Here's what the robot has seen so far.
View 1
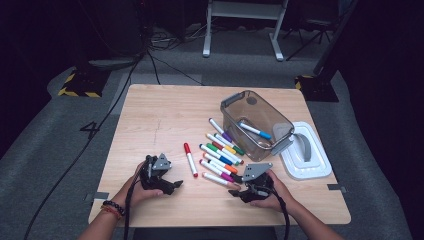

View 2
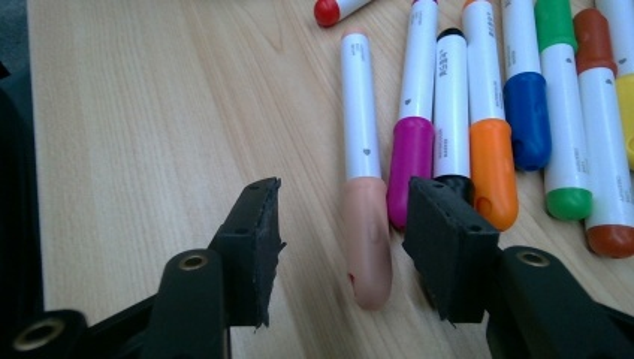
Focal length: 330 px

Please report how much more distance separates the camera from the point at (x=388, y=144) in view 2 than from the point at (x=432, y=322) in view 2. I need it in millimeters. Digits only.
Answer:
33
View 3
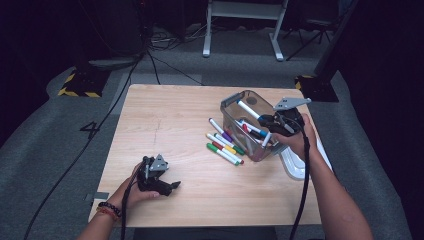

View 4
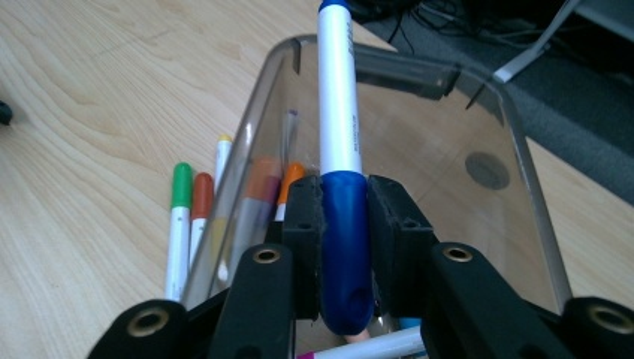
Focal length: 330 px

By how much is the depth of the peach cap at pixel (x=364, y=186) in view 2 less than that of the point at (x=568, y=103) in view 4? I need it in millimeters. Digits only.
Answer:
1355
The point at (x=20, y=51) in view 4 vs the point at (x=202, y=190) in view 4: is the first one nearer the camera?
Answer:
nope
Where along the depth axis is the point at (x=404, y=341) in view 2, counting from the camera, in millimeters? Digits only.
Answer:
116
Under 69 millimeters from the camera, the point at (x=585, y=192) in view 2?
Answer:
nope
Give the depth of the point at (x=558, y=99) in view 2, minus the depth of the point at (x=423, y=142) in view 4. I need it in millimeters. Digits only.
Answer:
-137
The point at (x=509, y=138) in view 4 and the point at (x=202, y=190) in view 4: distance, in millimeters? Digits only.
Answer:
230
